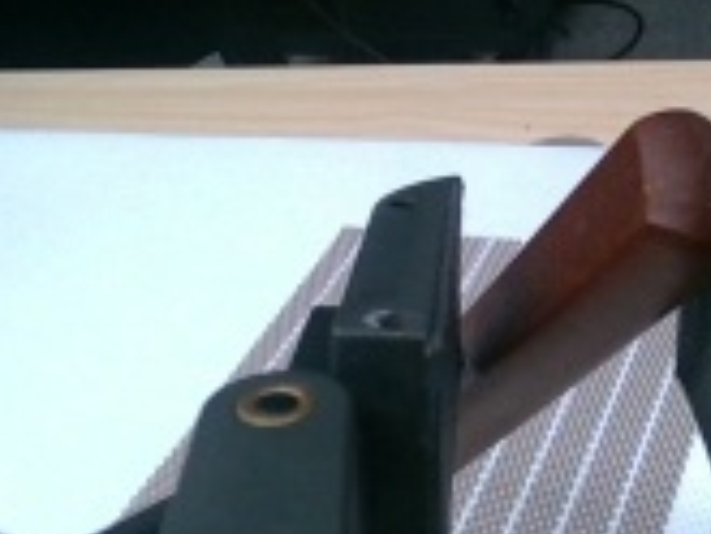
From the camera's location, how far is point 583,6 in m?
1.864

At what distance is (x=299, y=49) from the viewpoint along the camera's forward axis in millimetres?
1755

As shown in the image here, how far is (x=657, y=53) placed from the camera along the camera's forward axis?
1632 mm

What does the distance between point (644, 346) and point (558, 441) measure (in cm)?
3.9

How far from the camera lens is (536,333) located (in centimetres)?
9.5

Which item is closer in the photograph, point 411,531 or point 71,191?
point 411,531

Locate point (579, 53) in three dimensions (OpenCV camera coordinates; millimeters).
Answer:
(427, -405, 1722)

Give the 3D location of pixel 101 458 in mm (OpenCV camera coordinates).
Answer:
(-77, 59, 309)

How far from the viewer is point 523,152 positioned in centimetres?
35.1

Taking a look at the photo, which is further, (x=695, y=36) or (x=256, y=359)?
(x=695, y=36)

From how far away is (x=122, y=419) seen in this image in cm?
31.9

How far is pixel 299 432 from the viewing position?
2.66 inches

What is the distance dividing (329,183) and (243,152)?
0.061m

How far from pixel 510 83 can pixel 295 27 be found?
4.471 ft

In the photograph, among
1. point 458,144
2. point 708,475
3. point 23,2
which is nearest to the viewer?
point 708,475

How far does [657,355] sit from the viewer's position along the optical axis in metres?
0.256

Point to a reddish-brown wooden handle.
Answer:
[622, 247]

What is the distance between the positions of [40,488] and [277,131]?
22.0 cm
